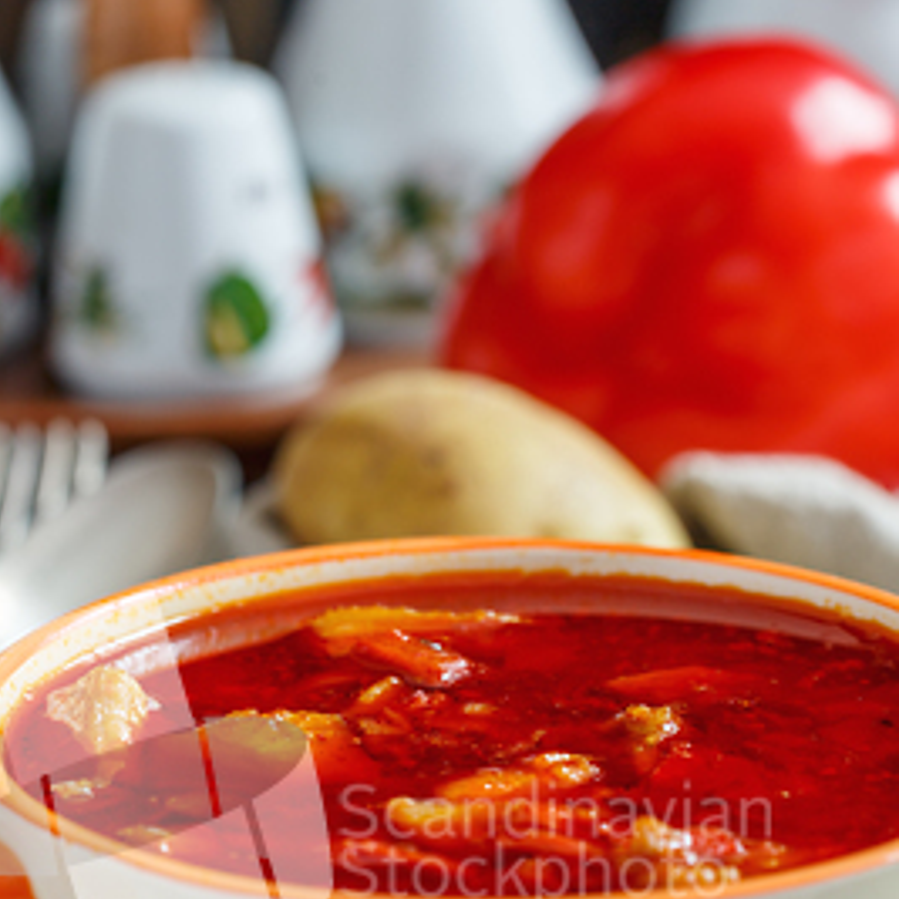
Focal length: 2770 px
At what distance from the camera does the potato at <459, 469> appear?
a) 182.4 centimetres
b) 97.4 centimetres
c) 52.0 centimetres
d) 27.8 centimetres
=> c
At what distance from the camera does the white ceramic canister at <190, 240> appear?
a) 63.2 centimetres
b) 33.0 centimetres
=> a
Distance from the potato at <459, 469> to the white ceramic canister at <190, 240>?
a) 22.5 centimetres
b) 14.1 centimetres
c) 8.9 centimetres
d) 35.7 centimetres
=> b
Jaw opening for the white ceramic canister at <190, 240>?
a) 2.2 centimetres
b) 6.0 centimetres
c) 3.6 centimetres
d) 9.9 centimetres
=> b
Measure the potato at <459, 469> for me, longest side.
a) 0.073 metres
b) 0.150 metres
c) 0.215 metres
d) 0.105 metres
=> a
